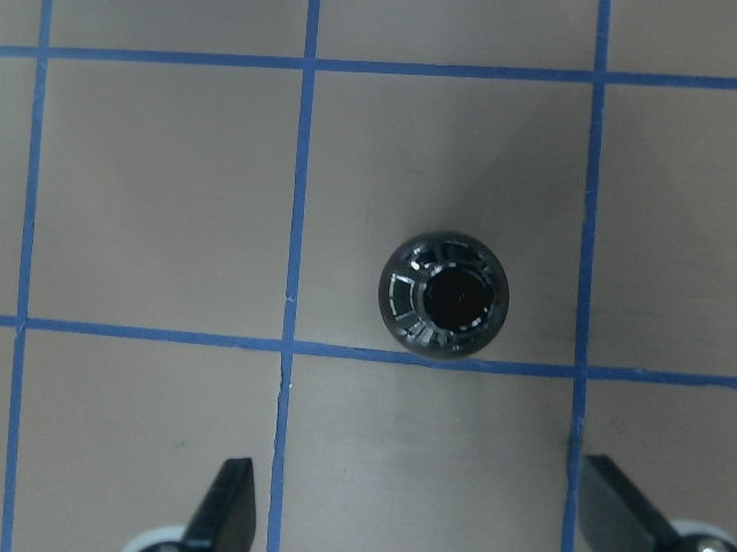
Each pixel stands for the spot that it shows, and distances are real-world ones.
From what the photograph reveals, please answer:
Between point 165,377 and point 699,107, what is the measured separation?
0.50 metres

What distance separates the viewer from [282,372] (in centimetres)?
45.1

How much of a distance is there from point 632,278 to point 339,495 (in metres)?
0.30

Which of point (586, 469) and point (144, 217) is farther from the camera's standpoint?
point (144, 217)

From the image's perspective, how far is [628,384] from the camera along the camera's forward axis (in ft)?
1.42

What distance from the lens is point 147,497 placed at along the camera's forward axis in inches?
18.03

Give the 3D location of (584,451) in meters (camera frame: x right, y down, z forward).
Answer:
(0.171, 0.144, 0.433)

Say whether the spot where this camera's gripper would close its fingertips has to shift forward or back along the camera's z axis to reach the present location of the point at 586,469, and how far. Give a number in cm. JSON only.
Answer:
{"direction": "back", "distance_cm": 2.0}

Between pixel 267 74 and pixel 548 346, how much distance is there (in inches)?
12.92

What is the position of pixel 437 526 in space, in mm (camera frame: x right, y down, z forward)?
(52, 208, 440)

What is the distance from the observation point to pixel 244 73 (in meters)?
0.46

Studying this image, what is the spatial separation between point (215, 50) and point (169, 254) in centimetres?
18.0

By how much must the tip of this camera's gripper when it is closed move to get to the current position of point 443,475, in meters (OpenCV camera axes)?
(0.046, 0.108, 0.280)

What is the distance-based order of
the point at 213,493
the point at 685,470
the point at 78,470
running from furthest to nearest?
the point at 78,470 → the point at 685,470 → the point at 213,493

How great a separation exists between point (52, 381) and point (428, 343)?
14.26 inches

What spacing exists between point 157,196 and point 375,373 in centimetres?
24.2

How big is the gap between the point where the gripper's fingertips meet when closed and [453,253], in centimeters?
14.3

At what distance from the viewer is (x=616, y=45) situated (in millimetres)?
434

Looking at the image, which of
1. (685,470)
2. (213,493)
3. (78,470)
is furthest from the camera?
(78,470)

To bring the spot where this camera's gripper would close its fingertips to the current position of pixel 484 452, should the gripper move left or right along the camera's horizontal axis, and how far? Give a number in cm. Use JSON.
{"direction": "right", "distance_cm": 7.9}

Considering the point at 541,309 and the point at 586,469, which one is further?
the point at 541,309

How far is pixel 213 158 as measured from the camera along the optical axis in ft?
1.50

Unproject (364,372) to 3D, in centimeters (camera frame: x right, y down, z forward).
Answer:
(-0.8, 8.1, 44.6)

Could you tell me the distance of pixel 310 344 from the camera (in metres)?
0.45

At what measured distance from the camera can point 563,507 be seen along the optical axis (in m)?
0.43

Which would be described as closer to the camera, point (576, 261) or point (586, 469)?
point (586, 469)

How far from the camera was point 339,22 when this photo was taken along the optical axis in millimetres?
450
